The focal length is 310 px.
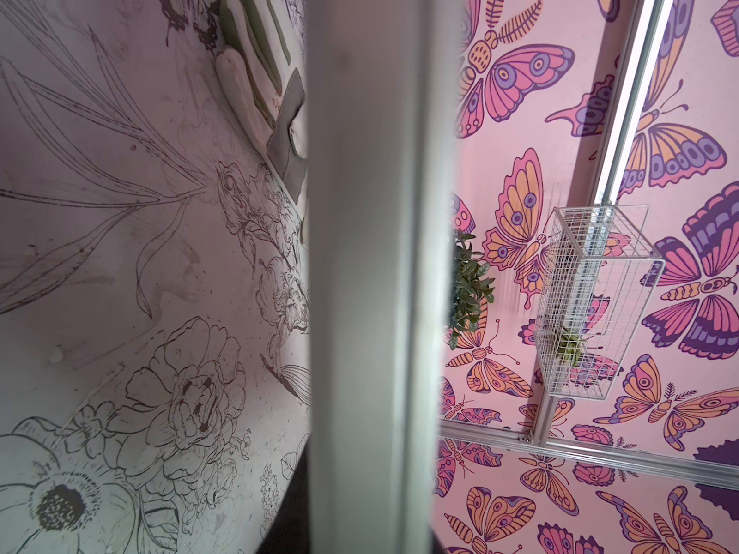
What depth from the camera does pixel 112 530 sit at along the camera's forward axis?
152 millimetres

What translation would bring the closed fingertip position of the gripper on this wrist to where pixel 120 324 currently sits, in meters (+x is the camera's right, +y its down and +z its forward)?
(-0.123, -0.026, 0.057)

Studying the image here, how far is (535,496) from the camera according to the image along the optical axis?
817 mm

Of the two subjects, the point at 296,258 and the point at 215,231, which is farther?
the point at 296,258

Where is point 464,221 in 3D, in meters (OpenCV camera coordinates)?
(0.178, -0.100, 0.603)

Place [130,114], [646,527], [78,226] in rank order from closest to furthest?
[78,226], [130,114], [646,527]

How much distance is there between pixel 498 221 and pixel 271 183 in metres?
0.450

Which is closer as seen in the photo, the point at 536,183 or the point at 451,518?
the point at 451,518

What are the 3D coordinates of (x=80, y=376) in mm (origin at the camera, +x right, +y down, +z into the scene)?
(-133, 43, 136)

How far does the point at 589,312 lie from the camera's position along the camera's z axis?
666 millimetres

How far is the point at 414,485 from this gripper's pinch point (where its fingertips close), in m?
0.048

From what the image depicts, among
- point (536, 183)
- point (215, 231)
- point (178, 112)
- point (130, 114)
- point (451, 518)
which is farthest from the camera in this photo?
point (536, 183)

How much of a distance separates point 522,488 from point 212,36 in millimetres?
1045

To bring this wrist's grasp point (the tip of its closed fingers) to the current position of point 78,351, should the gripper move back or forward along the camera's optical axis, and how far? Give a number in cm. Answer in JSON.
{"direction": "forward", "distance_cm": 3.9}

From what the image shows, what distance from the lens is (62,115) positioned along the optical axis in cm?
12.8

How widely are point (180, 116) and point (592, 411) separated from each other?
39.29 inches

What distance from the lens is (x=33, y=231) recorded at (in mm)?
119

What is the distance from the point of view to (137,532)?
16.4cm

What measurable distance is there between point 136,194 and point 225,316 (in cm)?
9.7

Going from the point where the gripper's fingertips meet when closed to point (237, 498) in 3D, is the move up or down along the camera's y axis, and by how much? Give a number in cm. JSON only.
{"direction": "down", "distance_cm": 11.6}

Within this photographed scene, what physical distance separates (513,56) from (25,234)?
0.553 meters

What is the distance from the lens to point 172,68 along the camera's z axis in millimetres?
180

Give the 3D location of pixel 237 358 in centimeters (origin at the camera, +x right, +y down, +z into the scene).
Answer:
(-10.5, 6.0, 24.1)

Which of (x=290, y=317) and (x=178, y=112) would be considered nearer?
(x=178, y=112)

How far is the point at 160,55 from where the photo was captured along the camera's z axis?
0.563ft

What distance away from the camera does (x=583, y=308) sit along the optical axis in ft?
2.001

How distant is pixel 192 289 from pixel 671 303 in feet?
2.652
